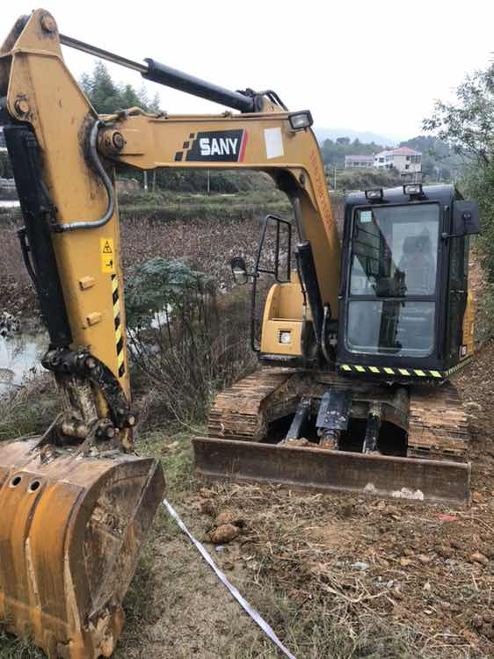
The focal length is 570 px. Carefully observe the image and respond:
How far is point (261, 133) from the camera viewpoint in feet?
13.1

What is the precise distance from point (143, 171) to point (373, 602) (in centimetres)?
278

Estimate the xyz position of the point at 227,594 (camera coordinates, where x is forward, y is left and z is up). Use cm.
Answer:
(326, 11, -150)

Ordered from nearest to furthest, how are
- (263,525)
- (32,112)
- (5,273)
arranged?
(32,112)
(263,525)
(5,273)

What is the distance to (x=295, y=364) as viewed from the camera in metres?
5.44

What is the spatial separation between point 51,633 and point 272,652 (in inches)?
41.2

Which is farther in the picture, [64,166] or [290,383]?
[290,383]

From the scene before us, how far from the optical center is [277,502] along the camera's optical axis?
4305 mm

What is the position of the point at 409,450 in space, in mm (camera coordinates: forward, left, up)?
(4457, -1258, -937)

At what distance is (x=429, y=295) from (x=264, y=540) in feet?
7.99

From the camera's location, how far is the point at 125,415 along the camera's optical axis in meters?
3.15

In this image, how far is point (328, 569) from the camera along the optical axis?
3.39m

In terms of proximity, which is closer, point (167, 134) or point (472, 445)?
point (167, 134)

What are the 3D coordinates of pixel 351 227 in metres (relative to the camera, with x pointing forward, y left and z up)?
(5.13, -0.93, 0.91)

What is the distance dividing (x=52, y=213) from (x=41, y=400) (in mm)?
4601

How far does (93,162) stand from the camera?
3025 mm

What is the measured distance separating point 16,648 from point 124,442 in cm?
109

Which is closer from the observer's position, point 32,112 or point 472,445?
point 32,112

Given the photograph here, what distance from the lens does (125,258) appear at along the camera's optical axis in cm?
1364

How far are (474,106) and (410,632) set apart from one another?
13.1 m

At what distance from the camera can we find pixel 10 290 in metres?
13.4

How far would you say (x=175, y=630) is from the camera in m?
2.98

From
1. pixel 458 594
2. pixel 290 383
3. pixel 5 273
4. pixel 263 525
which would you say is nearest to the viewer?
pixel 458 594
